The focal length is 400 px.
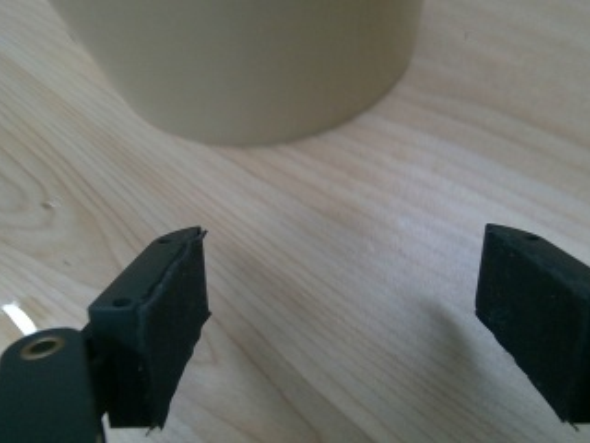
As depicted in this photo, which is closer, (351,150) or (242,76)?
(242,76)

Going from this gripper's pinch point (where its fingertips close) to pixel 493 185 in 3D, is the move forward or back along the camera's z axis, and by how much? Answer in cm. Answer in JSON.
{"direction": "forward", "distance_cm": 2.0}

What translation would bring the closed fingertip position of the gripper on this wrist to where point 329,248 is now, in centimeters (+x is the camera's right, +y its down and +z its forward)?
(-0.1, 0.2, 1.4)

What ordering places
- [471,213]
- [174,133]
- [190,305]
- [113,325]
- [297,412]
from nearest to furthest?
[113,325] → [190,305] → [297,412] → [471,213] → [174,133]

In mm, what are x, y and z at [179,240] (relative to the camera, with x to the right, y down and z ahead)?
(-25, 4, 87)

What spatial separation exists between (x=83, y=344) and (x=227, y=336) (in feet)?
0.19

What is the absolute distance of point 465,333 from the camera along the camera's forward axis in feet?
0.36

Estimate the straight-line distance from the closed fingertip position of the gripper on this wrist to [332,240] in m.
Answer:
0.01

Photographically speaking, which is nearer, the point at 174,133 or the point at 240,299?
the point at 240,299

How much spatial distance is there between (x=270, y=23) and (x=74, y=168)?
3.65 inches

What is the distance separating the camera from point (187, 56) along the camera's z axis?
11.3 cm

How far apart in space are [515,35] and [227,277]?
0.15 m

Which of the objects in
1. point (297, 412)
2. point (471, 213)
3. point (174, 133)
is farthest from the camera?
point (174, 133)

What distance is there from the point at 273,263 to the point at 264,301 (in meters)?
0.01

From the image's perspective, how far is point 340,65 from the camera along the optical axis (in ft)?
0.41

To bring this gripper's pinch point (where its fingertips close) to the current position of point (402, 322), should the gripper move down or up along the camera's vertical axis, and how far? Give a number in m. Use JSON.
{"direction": "down", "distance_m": 0.022}

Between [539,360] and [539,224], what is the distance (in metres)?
0.07

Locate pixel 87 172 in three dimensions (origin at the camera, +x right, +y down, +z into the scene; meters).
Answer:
(-0.075, -0.018, 0.147)

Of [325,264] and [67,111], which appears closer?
[325,264]

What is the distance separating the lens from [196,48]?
110 mm

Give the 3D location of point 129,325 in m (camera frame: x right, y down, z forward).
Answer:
(-0.026, 0.016, 0.063)

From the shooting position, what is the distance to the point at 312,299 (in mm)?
119

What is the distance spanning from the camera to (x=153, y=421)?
0.07 metres

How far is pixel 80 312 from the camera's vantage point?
0.12 metres

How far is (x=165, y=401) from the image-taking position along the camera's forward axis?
70 mm

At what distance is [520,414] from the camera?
0.330 ft
